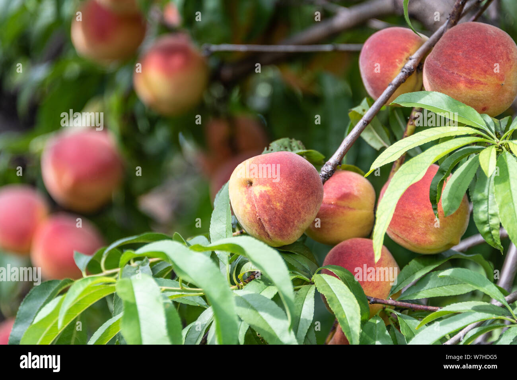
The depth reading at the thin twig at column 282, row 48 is 85 centimeters.
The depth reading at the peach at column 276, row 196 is 55 centimeters.
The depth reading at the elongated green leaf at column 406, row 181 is 49 centimeters.
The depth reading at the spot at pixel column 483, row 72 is 57 centimeters.
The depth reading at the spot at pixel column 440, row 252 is 61 centimeters.
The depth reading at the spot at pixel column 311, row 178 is 56 centimeters.
